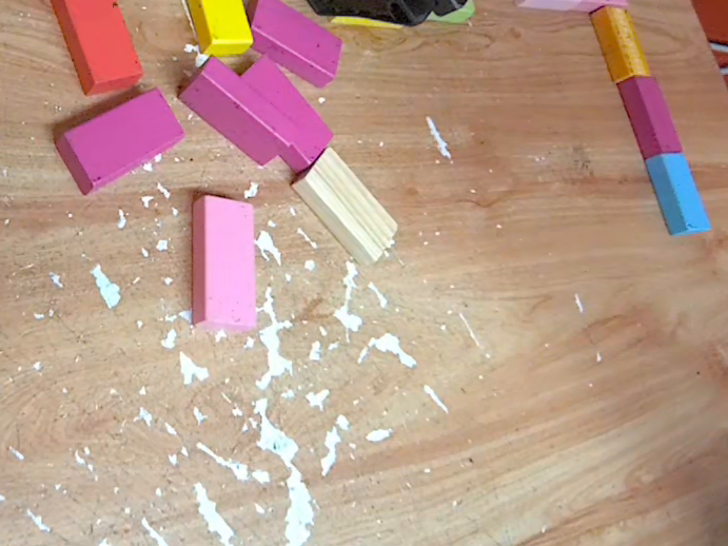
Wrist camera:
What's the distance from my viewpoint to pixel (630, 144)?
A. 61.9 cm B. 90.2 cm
A. 61.9 cm
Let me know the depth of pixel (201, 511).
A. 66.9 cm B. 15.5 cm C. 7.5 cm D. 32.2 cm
D. 32.2 cm
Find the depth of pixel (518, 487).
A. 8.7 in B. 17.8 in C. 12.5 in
B. 17.8 in
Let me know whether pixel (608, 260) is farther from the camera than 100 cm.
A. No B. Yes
A. No
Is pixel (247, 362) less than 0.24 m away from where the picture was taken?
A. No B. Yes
A. No
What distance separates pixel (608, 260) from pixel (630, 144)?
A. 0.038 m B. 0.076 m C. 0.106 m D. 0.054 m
C. 0.106 m
